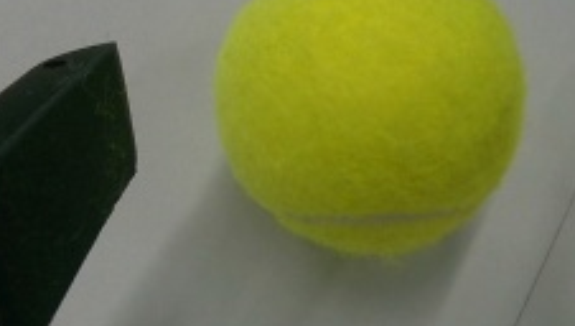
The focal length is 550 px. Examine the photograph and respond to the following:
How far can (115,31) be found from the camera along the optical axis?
6.25 inches

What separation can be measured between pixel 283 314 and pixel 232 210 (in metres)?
0.029

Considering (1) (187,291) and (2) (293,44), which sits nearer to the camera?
(2) (293,44)

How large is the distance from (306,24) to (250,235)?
2.57 inches

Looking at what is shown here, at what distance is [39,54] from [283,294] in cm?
9.2

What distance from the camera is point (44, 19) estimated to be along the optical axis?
0.521ft

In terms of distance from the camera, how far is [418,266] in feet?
0.466

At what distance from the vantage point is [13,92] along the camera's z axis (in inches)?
3.12

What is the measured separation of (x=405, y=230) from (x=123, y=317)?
70 millimetres

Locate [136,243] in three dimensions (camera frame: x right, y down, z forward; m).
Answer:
(-0.036, 0.019, 0.139)

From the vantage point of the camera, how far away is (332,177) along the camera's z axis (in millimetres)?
95

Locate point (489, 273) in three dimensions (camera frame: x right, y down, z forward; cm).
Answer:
(5.3, 2.9, 14.2)

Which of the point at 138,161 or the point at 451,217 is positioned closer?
the point at 451,217

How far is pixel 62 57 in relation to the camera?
90 millimetres

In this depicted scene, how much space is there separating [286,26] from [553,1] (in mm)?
125

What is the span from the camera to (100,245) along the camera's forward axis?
13.9 centimetres

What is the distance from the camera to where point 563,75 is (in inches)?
6.51

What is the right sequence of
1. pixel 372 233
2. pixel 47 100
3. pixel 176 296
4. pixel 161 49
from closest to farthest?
pixel 47 100
pixel 372 233
pixel 176 296
pixel 161 49

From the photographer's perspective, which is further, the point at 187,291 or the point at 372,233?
the point at 187,291

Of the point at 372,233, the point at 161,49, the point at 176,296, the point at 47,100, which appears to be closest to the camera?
the point at 47,100

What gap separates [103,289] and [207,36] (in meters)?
0.073

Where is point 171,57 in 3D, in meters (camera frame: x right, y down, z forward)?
(-0.032, -0.030, 0.157)

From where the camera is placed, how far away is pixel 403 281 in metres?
0.140
